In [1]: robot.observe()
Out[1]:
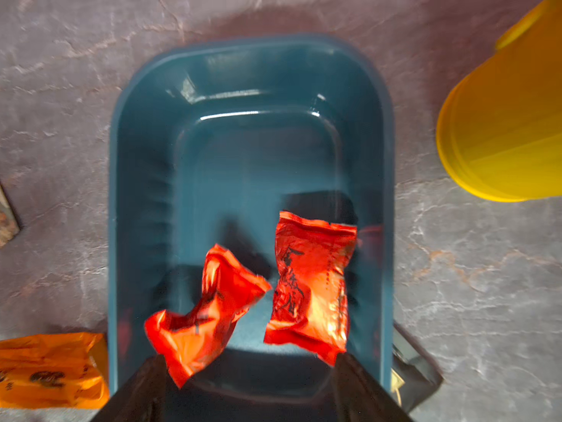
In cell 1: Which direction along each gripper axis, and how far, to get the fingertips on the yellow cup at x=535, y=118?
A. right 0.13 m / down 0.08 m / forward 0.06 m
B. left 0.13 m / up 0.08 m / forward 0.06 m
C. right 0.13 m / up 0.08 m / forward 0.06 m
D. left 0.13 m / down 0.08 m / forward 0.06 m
C
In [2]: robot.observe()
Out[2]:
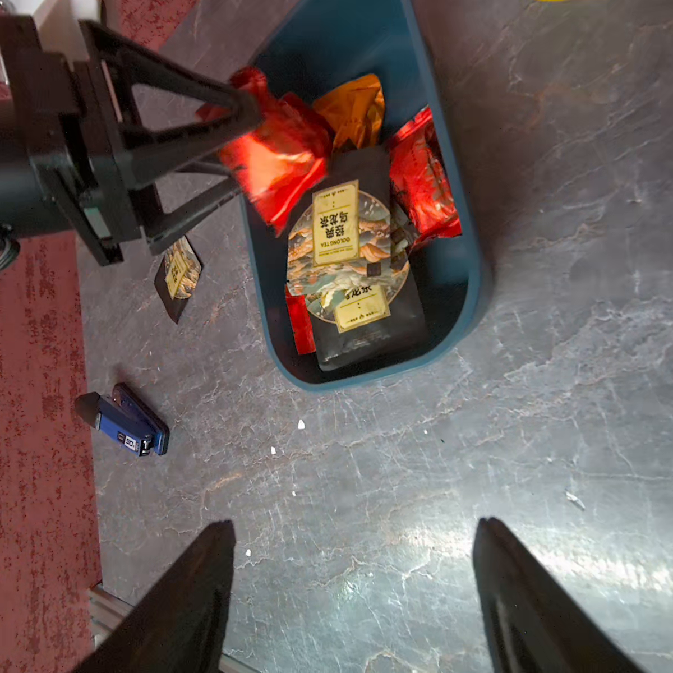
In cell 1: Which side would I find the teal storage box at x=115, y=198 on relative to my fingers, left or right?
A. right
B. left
B
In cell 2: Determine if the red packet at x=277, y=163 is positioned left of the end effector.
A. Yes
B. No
A
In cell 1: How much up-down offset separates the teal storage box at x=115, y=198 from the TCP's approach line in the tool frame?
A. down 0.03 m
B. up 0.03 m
B
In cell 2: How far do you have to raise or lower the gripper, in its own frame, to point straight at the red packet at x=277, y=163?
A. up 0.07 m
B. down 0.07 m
A
